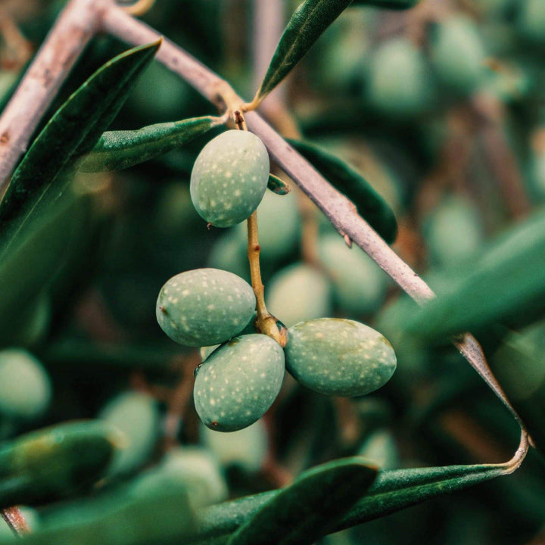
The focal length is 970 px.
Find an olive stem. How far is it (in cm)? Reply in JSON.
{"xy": [256, 271], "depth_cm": 17.5}
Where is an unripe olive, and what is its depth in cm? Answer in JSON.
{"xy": [339, 356], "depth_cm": 16.7}
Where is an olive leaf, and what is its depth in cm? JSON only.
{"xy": [371, 499], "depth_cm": 17.0}
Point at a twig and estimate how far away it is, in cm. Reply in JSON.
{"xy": [303, 180], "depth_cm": 18.3}
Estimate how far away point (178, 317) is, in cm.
16.5
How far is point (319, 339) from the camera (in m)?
0.168
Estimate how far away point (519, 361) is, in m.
0.155
